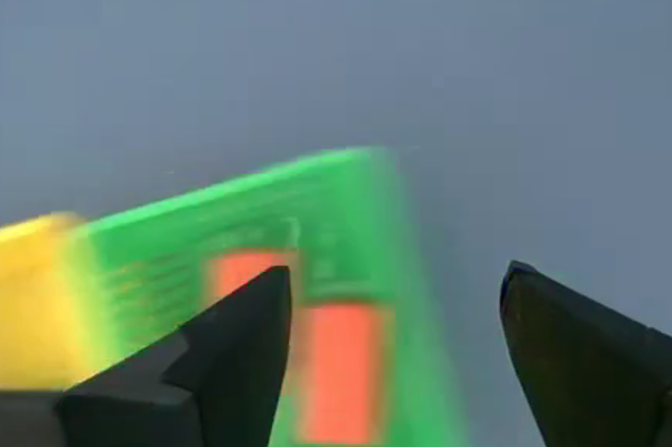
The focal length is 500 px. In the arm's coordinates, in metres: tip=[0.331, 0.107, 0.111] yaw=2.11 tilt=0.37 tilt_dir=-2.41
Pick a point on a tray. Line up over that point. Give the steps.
Tray: at (377, 220)
Going straight down, the gripper lands at: (392, 255)
Offset right in the picture ~ -0.007 m
Offset up in the picture ~ 0.016 m
Picture right, in the arm's axes = (cos(yaw), sin(yaw)) = (cos(2.11), sin(2.11)) = (-0.513, 0.858)
Picture up, in the arm's axes = (-sin(yaw), cos(yaw)) = (-0.858, -0.513)
Move = offset right * picture right + offset up * picture up = -0.007 * (-0.513, 0.858) + 0.016 * (-0.858, -0.513) = (-0.010, -0.014) m
Goal = tip + move = (0.331, 0.107) + (-0.010, -0.014) = (0.321, 0.093) m
Distance to move = sqrt((-0.010)**2 + (-0.014)**2) = 0.017 m
Lined up already (within 0.02 m)? 0.017 < 0.02, so yes
